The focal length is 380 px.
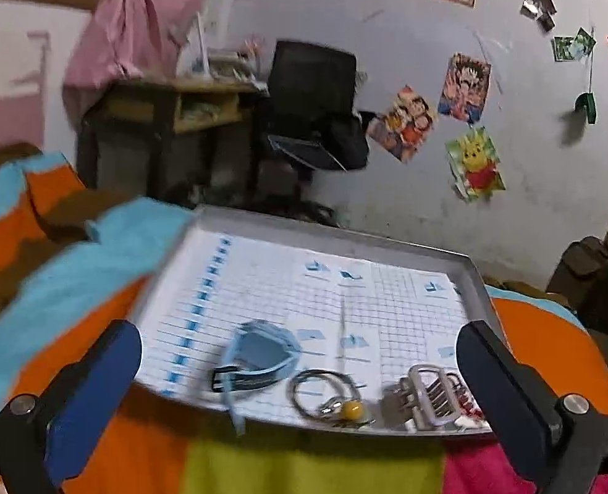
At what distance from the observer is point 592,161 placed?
5.838ft

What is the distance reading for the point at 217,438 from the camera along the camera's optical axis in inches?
10.62

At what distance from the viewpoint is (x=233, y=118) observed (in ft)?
4.95

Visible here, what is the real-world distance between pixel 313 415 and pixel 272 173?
196.2cm

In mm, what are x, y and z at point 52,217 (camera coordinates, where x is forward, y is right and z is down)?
(648, -506, -51)

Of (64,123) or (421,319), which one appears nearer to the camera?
(421,319)

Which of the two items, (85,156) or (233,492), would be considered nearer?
(233,492)

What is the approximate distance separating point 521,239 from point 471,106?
0.85 meters

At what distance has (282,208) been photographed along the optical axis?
200.8 cm

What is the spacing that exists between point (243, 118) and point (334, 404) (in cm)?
151.2

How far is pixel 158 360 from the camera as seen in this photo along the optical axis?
0.982 ft

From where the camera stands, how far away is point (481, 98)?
181.9cm

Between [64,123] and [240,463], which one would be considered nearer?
[240,463]

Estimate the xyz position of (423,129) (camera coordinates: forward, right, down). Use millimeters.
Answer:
(1949, 660, -636)

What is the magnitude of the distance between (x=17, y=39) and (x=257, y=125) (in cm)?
115.2

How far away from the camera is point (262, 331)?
30.0 cm

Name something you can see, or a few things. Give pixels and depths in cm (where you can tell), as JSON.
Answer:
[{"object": "light-blue watch", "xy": [261, 355], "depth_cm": 28.7}, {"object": "thin bangle", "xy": [327, 393]}, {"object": "tray", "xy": [476, 289], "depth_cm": 41.9}]

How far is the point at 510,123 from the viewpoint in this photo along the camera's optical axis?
1.83 metres
